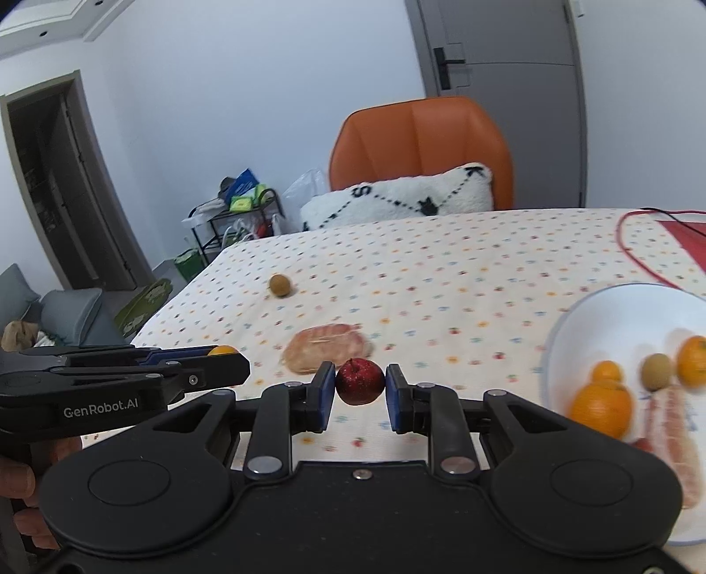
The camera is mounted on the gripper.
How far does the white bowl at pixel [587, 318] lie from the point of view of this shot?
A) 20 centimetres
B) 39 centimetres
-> A
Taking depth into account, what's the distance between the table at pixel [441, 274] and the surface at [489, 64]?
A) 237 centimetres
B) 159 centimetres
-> B
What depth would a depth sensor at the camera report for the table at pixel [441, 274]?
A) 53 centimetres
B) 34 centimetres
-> B
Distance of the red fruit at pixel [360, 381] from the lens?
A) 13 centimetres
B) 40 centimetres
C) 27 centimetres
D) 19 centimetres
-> A
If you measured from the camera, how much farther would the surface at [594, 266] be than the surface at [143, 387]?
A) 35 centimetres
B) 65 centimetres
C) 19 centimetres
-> C
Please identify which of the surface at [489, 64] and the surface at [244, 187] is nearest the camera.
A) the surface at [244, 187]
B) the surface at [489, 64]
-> B
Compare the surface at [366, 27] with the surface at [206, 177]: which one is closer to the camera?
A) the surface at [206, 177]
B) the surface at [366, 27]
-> B
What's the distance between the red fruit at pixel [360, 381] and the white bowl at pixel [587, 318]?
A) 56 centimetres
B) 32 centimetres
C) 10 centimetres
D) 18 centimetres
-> D
